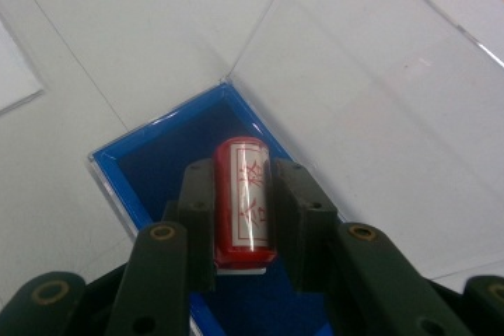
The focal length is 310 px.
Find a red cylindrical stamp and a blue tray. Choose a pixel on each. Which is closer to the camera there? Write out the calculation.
Red cylindrical stamp: at (244, 251), depth ≈ 8.5 cm
Blue tray: at (255, 305), depth ≈ 13.3 cm
Compare the depths: 8.5 < 13.3
Closer: red cylindrical stamp
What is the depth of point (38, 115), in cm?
17.1
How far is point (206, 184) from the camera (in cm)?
9.0
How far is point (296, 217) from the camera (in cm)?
7.6
